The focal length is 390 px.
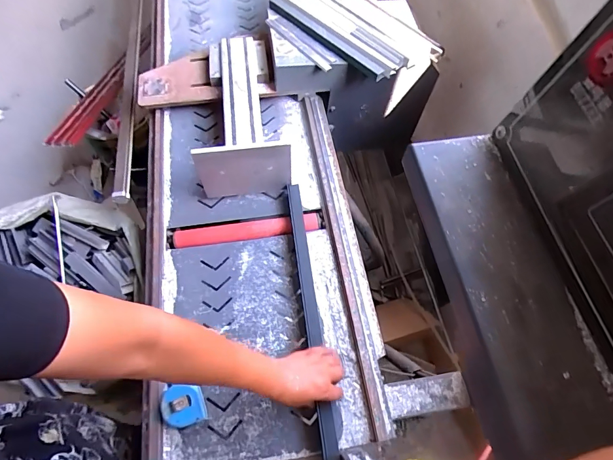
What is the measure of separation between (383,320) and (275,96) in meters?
0.781

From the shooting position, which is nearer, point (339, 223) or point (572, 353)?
point (572, 353)

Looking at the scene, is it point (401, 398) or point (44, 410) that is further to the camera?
point (401, 398)

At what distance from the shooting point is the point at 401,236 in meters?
1.556

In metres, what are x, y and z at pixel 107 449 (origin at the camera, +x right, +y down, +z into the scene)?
(-0.319, 0.352, 0.617)

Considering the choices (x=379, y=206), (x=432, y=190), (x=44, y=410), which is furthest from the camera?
(x=379, y=206)

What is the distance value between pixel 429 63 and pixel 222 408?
2.892ft

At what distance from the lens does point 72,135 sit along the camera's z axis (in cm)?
130.0

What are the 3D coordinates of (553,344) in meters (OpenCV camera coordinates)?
(0.151, 0.070, 0.236)

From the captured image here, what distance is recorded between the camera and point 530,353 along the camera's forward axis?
0.764 ft

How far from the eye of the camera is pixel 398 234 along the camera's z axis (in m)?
1.574

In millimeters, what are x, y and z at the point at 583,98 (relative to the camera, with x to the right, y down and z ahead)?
(167, -79, 232)

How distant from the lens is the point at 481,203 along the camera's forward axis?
0.922 feet

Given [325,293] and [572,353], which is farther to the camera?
[325,293]

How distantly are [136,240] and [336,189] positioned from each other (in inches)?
18.28

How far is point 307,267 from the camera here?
2.585 feet

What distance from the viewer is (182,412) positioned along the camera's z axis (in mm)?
625

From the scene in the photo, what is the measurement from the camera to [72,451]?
528 mm

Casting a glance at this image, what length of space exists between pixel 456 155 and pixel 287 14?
855 mm

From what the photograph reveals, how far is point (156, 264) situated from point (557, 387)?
0.698m

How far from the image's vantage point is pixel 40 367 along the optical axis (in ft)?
0.962

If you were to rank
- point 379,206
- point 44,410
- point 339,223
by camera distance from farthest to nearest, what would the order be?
1. point 379,206
2. point 339,223
3. point 44,410

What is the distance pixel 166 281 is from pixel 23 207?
42.8cm
